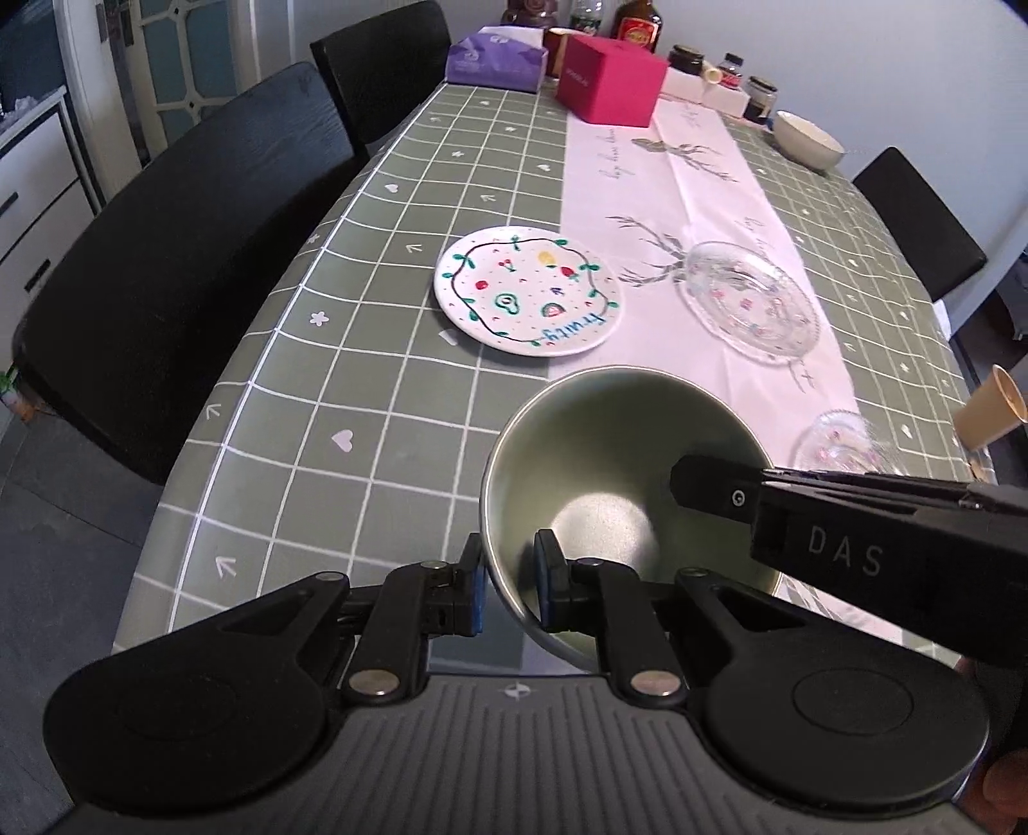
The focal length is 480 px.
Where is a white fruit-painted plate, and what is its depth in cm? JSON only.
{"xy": [527, 288], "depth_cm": 36.6}
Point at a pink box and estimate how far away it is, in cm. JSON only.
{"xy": [610, 86], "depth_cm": 53.4}
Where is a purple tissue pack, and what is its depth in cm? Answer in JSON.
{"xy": [497, 61], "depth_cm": 57.9}
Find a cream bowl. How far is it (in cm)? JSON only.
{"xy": [807, 138], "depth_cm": 60.6}
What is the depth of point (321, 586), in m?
0.088
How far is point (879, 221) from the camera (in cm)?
62.8
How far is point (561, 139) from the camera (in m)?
0.539
